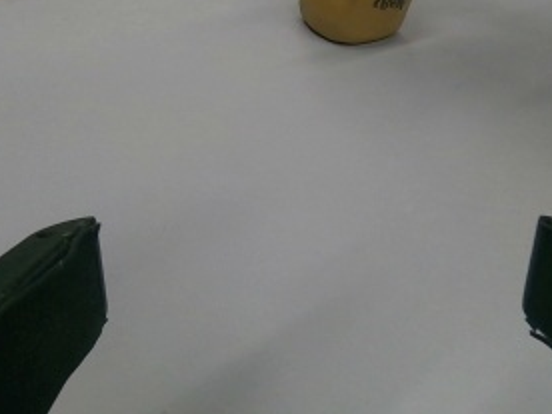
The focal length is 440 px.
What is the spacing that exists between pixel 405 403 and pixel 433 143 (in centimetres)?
15.6

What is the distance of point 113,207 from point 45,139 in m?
0.06

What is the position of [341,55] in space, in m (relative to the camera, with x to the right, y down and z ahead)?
(0.047, -0.111, 0.316)

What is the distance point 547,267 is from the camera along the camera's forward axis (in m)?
0.08

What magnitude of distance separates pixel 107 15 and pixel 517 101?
300 millimetres

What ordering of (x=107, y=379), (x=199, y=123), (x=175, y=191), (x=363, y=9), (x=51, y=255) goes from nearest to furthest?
1. (x=51, y=255)
2. (x=107, y=379)
3. (x=175, y=191)
4. (x=199, y=123)
5. (x=363, y=9)

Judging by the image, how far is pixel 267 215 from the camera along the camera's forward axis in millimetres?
199

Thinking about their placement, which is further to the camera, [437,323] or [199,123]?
[199,123]

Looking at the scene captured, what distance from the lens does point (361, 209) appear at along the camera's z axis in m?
0.21

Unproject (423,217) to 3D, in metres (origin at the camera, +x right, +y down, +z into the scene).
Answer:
(0.071, 0.005, 0.210)

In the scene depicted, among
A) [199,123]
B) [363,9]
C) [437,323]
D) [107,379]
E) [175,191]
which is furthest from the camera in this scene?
[363,9]

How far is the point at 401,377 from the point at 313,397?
0.108ft

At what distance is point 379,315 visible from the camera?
0.554 feet

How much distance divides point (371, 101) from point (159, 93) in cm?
13.2

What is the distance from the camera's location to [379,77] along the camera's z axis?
301 mm

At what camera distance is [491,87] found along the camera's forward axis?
1.012ft

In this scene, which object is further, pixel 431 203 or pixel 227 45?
pixel 227 45

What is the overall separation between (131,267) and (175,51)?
0.18 meters

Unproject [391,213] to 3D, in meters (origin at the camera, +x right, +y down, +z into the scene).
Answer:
(0.055, 0.003, 0.209)

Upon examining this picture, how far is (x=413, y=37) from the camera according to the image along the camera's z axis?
35.2cm

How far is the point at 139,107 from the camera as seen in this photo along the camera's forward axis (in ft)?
0.80

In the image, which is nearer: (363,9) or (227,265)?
(227,265)

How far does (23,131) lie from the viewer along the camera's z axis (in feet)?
0.72
